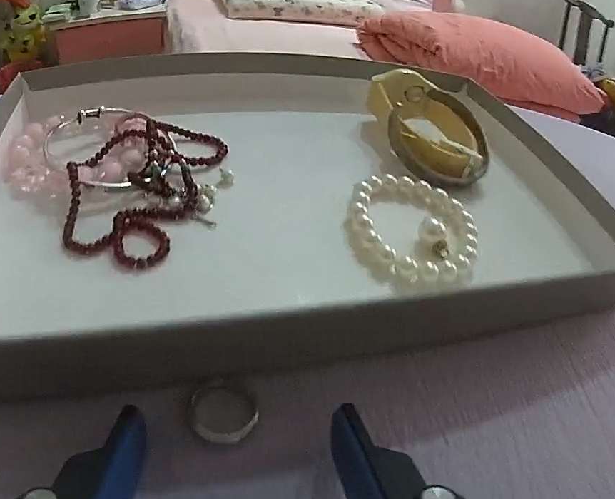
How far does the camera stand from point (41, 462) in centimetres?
9.9

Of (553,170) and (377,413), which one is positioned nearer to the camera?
(377,413)

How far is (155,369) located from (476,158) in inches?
7.98

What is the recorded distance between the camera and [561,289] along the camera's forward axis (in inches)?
6.13

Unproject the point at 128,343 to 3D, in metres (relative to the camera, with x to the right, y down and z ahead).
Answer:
(-0.045, 0.023, 0.103)

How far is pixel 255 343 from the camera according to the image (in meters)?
0.119

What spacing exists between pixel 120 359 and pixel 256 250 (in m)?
0.080

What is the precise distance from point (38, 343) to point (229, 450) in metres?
0.062

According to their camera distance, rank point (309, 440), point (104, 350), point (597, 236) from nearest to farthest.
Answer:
point (104, 350) < point (309, 440) < point (597, 236)

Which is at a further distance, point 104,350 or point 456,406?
point 456,406

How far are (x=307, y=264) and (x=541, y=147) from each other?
0.198 metres

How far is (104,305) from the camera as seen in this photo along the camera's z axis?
143 mm

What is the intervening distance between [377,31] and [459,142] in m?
1.293

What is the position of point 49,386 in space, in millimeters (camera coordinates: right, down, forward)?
(-75, 39, 108)

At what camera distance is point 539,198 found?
0.858 feet

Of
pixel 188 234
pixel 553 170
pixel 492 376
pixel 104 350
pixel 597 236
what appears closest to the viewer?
pixel 104 350

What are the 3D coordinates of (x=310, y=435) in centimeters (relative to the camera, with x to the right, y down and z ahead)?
(0.2, 5.6, 12.5)

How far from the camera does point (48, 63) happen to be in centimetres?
151.7

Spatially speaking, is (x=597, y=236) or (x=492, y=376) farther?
(x=597, y=236)

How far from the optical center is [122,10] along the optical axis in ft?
4.877

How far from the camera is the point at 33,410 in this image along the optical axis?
0.109 metres

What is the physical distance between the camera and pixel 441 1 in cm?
203.0
